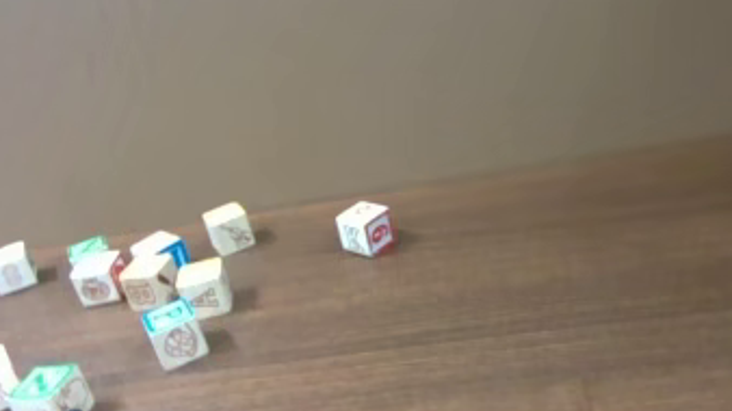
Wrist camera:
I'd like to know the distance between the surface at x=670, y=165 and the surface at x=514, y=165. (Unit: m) roughly 0.134 m
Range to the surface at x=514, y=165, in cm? roughly 62.4 cm
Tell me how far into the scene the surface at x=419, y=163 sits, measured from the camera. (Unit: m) roughly 0.630 m
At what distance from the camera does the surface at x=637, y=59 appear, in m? roughly 0.574 m
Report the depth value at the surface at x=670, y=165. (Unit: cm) roughly 56.1 cm
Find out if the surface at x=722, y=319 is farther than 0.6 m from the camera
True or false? false
